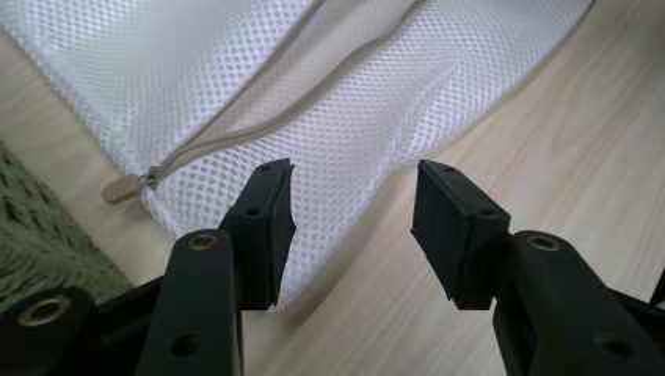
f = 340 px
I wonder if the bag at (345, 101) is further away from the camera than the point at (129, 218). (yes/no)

yes

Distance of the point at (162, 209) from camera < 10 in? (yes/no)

yes

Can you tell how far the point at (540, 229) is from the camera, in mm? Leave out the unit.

161

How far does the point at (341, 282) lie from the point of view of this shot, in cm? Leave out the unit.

14.8

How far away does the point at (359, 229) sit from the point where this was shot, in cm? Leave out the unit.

16.0

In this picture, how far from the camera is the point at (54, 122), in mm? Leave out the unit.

174

